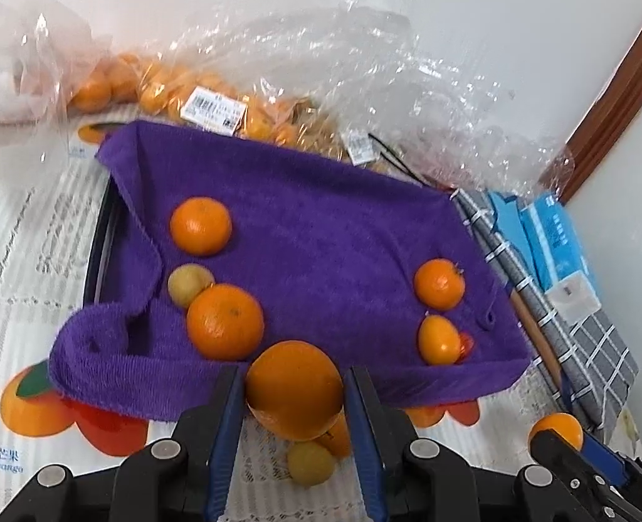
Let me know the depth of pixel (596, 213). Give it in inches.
23.4 in.
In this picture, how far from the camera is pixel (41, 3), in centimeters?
16.5 cm.
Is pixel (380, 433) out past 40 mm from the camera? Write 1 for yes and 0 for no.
1
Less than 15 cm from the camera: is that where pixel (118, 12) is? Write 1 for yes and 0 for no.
0
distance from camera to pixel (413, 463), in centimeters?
7.1 cm.
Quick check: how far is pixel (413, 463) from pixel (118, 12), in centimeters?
46.3 cm.
